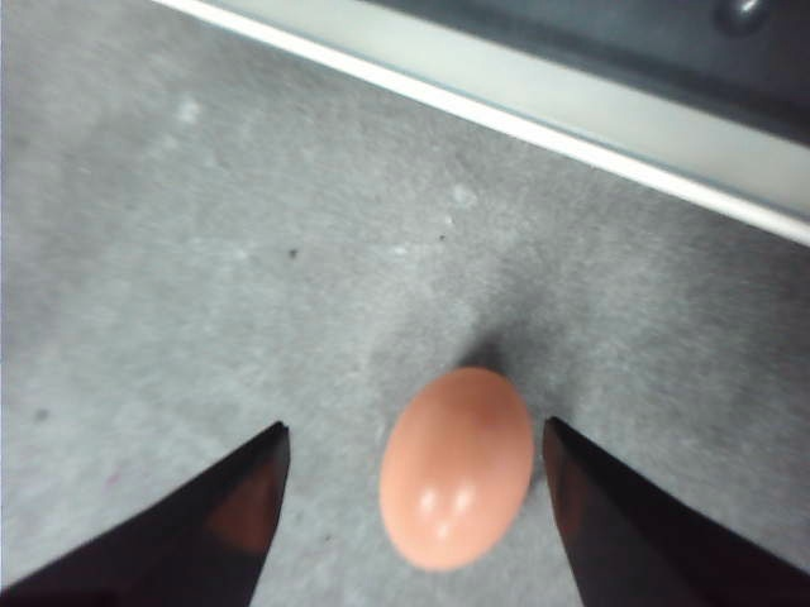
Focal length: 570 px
Operator: How far must you still advance to be level with the egg, in cm?
Robot: 2.4 cm
Operator: The egg left of the gripper? (Y/N)
Robot: N
Operator: Find how much the egg is above or below the end effector axis, per the wrist camera. [cm]
Robot: down: 2.5 cm
